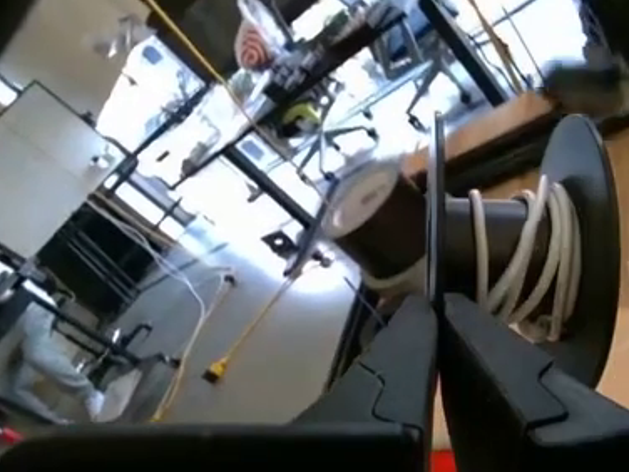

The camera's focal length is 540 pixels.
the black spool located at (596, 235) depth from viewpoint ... 12 centimeters
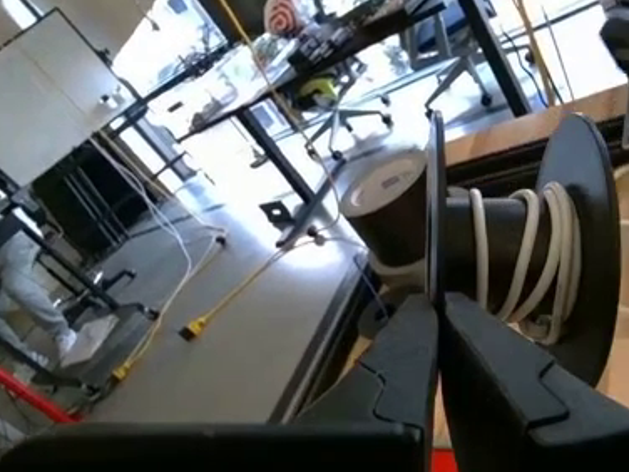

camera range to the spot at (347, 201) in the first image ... 61 centimeters
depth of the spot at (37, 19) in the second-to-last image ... 401 centimeters
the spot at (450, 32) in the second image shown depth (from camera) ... 278 centimeters
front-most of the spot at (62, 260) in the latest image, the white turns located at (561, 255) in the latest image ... the white turns located at (561, 255) in the latest image
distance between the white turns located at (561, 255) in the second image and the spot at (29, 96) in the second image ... 443 centimeters
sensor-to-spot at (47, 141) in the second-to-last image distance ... 410 centimeters
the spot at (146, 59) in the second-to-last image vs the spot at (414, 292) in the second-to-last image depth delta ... 356 centimeters
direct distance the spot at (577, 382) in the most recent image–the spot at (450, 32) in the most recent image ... 301 centimeters
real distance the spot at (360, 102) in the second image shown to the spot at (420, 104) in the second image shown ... 44 centimeters
